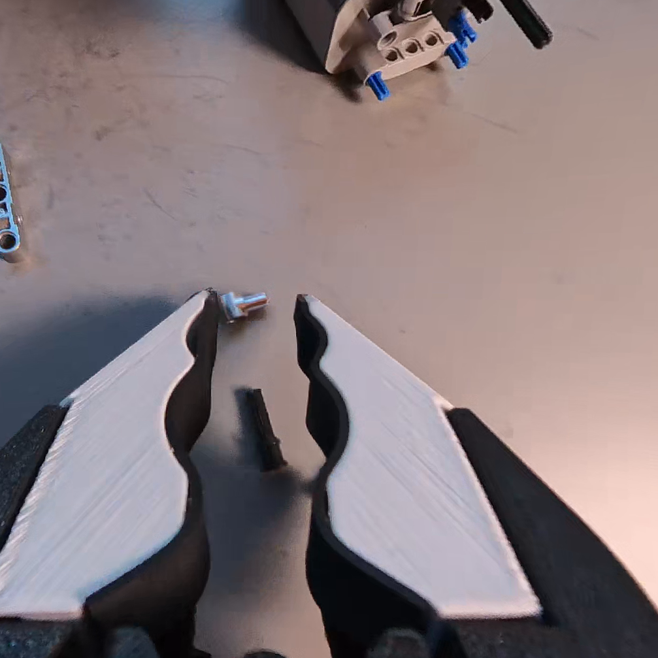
Depth to the point at (42, 109), please. ~16.8cm
Is the point at (281, 342) farther from the camera than the point at (185, 419), or is it the other way around? The point at (281, 342)
How far does the point at (154, 44) lie from the point of view of this shot? ~18.3cm
Find the distance between the point at (213, 25) and the camera. ~19.0cm
The point at (461, 317) and the point at (185, 419): distance? ~10.8cm
At what distance from the camera does the point at (461, 317) appear? ~17.8cm
Quick one: depth of the point at (498, 291)? ~18.3cm
